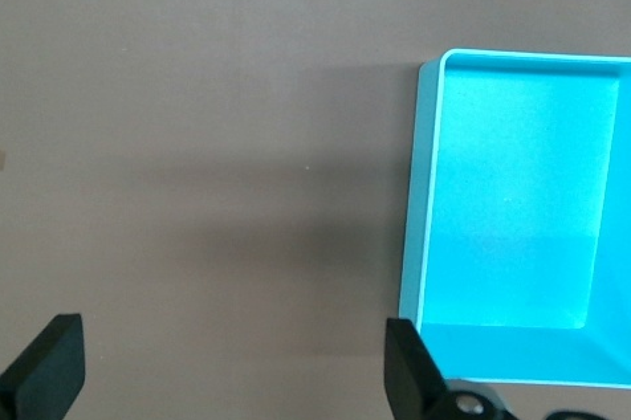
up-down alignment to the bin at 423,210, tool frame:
4.5 centimetres down
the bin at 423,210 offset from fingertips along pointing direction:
33.7 centimetres
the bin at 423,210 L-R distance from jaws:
16.2 centimetres right
